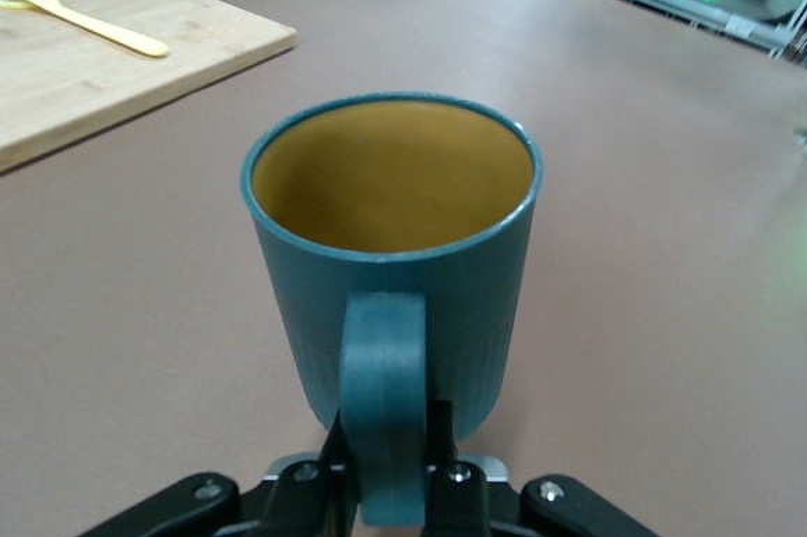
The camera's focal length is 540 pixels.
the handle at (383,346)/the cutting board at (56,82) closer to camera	The handle.
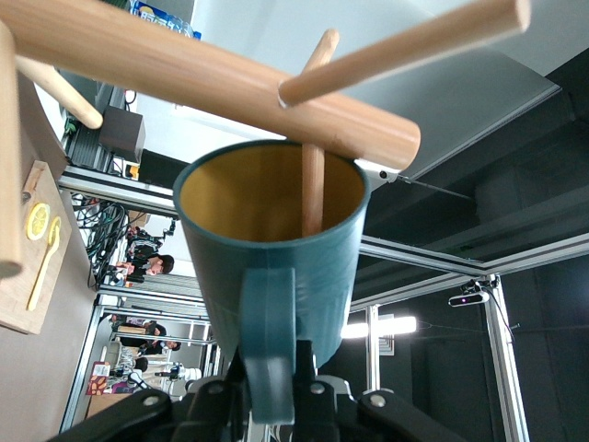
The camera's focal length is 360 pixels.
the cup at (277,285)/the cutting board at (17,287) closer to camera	The cup.
